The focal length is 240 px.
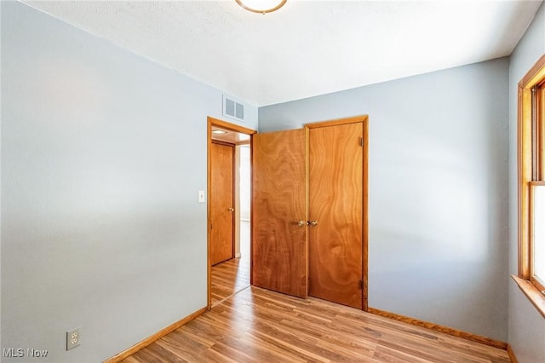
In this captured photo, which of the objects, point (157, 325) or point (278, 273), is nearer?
point (157, 325)

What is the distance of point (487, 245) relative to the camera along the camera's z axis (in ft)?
6.36

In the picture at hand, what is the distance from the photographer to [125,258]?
1.82m

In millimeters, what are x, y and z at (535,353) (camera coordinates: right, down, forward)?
(1488, 972, 1355)

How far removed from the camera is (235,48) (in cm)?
181

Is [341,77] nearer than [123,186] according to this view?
No

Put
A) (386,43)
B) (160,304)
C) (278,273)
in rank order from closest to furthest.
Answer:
(386,43) → (160,304) → (278,273)

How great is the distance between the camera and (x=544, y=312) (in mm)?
1202

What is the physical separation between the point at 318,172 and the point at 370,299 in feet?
4.67

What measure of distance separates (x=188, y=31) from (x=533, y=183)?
8.10 feet

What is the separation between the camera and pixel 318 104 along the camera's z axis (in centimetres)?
278

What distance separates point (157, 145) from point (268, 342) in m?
1.89

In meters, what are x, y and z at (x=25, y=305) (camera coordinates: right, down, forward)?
(-1.41, 0.70, 1.36)

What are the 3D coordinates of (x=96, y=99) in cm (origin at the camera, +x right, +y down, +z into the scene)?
(-122, -57, 166)

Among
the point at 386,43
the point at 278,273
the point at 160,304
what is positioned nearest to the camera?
the point at 386,43

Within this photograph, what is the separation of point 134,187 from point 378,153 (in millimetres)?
2232

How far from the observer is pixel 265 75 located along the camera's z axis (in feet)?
7.47

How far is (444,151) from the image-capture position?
2.10 meters

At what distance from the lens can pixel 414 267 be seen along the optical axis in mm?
2230

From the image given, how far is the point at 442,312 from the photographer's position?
2.11 meters

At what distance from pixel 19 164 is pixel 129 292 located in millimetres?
1118

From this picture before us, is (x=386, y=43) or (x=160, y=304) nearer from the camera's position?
(x=386, y=43)

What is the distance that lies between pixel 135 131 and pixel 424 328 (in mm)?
3014
